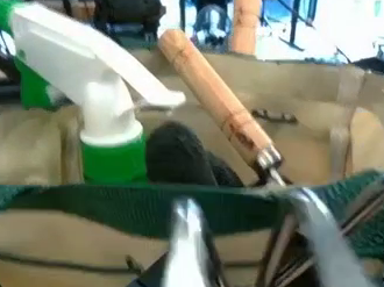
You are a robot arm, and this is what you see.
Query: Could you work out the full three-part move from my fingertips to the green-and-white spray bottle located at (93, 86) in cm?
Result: Left by 5.8 cm, up by 4.0 cm, forward by 5.9 cm.
